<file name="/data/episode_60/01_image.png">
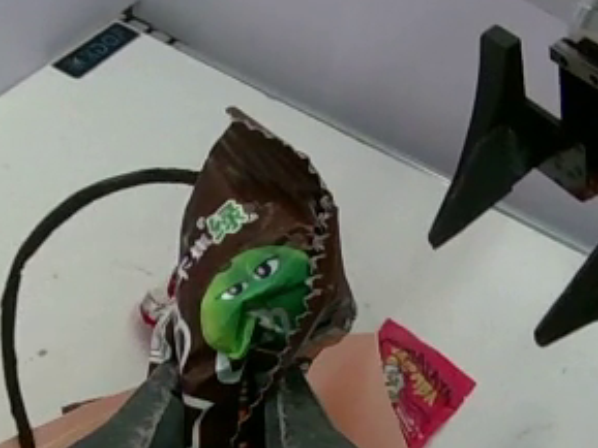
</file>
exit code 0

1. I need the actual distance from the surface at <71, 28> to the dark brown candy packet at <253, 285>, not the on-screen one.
30.3 inches
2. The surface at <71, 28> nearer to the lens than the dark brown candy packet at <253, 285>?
No
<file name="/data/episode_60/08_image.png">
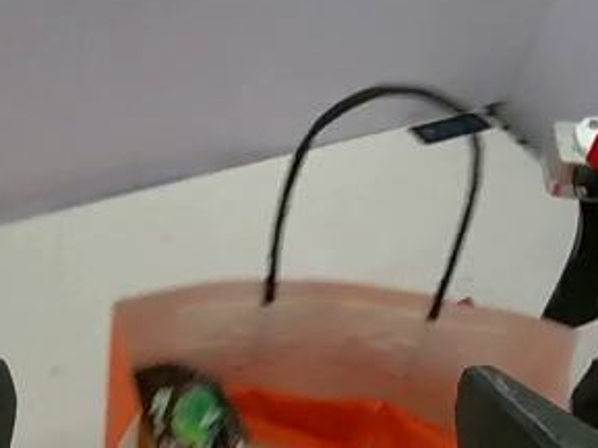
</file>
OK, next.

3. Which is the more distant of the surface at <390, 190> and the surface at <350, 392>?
The surface at <390, 190>
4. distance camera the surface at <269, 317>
13.9 inches
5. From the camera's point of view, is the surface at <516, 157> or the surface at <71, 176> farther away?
The surface at <516, 157>
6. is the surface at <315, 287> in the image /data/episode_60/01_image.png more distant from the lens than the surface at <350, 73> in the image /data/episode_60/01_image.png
No
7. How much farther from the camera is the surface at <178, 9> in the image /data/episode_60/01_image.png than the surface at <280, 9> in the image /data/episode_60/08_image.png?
7.1 inches
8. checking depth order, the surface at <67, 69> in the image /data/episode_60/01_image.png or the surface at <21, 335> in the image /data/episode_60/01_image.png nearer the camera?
The surface at <21, 335> in the image /data/episode_60/01_image.png
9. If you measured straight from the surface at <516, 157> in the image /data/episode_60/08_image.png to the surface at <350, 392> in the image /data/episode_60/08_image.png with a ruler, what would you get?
25.1 inches
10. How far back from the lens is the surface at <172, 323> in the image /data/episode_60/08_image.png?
13.3 inches
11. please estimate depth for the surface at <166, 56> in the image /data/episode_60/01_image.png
34.2 inches
